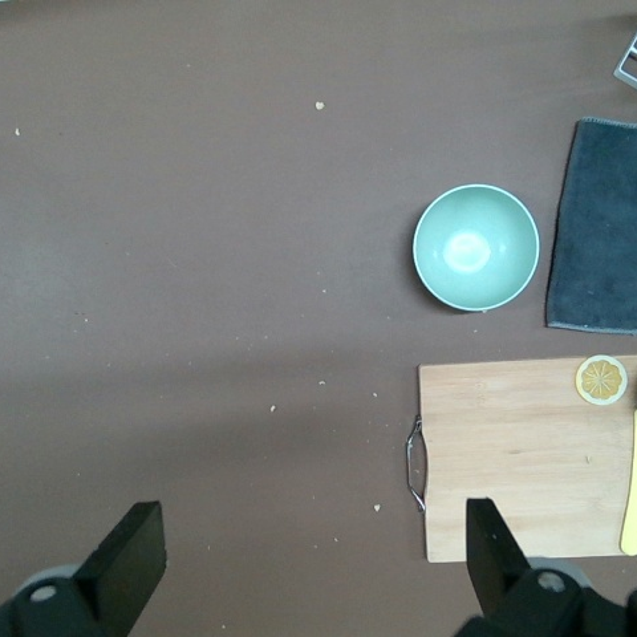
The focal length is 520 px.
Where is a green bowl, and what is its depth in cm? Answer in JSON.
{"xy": [477, 247], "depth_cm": 58.3}
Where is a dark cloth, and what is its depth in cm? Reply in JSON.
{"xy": [616, 226], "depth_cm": 58.3}
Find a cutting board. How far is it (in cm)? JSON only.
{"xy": [547, 453], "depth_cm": 59.4}
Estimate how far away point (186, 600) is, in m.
0.625
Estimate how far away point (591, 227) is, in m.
0.583
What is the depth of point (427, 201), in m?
0.590
